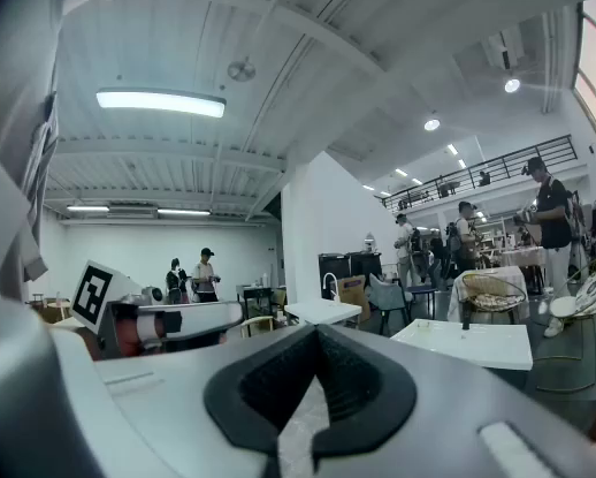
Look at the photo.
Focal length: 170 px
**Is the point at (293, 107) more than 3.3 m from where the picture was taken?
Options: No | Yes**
No

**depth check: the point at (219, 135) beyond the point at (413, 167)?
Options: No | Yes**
No

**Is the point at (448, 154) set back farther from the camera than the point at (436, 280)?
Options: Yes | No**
Yes

